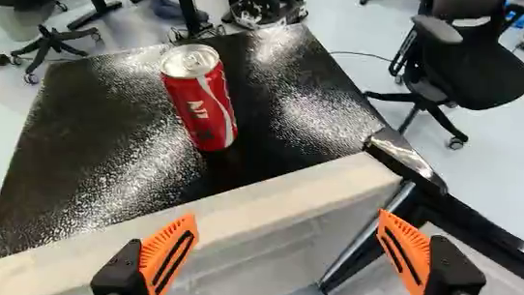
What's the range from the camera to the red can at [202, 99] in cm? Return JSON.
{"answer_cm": 23.2}
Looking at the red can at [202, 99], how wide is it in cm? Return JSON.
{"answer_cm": 5.6}
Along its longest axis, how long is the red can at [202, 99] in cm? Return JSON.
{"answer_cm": 11.5}
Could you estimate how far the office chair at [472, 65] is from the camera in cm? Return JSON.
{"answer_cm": 103.8}
